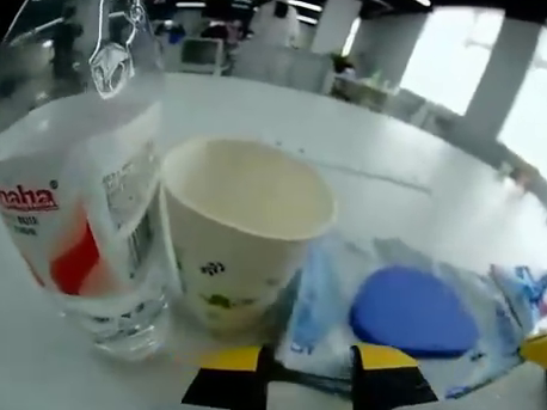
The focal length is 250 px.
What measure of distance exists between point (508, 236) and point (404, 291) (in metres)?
0.39

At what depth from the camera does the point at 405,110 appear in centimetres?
247.9

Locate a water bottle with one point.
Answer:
(81, 172)

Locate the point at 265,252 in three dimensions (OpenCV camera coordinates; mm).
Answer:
(-3, 15, 80)

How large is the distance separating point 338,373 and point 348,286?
0.192 ft

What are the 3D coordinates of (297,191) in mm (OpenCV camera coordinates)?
(11, -6, 113)

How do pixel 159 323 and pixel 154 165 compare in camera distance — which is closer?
pixel 154 165

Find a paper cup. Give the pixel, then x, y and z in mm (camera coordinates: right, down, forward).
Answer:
[243,232], at (-9, 8, 74)

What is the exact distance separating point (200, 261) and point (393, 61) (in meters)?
4.99

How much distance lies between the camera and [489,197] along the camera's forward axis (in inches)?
18.56

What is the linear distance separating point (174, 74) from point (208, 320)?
85.0 centimetres

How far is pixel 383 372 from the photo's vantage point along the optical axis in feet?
0.23

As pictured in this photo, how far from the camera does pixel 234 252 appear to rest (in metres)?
0.08

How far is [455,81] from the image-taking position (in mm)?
2358

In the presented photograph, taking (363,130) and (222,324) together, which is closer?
(222,324)

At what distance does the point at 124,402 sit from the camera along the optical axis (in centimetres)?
7.9

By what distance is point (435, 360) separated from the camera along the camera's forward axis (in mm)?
117

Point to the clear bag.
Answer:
(315, 312)

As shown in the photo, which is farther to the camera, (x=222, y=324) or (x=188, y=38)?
(x=188, y=38)

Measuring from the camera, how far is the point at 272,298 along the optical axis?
107 millimetres
